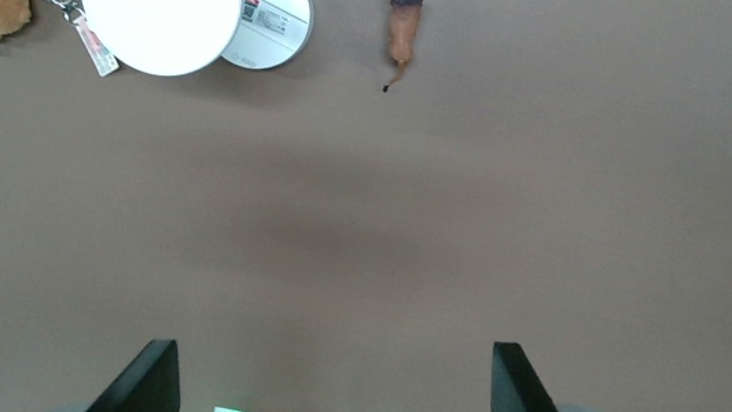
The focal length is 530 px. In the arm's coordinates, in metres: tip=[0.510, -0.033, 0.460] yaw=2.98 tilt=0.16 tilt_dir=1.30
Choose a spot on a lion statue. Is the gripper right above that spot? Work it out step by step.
Lion statue: pixel (403, 24)
Spot straight below the gripper: (368, 108)
Gap right in the picture ~ 0.039 m
Gap up in the picture ~ 0.096 m
Picture right, in the arm's axes = (cos(yaw), sin(yaw)) = (cos(2.98), sin(2.98)) = (-0.987, 0.161)
Picture up, in the arm's axes = (-sin(yaw), cos(yaw)) = (-0.161, -0.987)
Move = gap right * picture right + gap up * picture up = 0.039 * (-0.987, 0.161) + 0.096 * (-0.161, -0.987) = (-0.054, -0.088) m
Target = tip + move = (0.510, -0.033) + (-0.054, -0.088) = (0.456, -0.121) m
Length of the move = sqrt((-0.054)**2 + (-0.088)**2) = 0.103 m
Lined up (within 0.02 m)? 0.103 >= 0.02, so no
